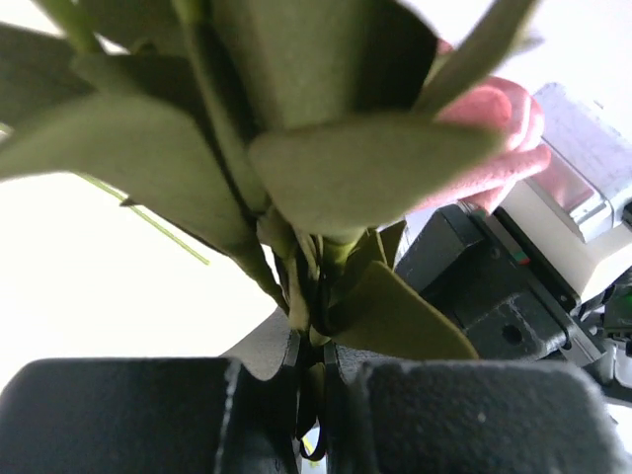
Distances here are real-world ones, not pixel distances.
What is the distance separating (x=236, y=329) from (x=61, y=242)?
0.240 metres

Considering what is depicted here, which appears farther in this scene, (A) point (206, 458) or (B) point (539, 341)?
(B) point (539, 341)

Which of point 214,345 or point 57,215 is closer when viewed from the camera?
point 57,215

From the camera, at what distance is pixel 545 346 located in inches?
5.61

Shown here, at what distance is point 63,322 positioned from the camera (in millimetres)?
356

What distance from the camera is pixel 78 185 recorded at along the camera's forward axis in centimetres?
36.2

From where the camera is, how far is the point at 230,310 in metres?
0.512

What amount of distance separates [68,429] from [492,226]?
0.167 meters

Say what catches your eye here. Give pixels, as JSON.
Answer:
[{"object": "pink bloom", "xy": [488, 105]}]

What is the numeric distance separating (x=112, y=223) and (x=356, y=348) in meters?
0.375

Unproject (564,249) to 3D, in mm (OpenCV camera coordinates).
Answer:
(91, 2, 142)

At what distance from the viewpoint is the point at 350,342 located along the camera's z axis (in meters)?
0.087

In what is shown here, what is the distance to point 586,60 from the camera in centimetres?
53.8

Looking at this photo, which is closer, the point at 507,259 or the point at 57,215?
the point at 507,259

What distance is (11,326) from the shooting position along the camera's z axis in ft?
1.070

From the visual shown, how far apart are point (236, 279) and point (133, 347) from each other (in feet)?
0.496

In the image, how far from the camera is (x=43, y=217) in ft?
1.121

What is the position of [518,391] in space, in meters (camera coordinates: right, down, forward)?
(0.016, 0.012, 0.031)
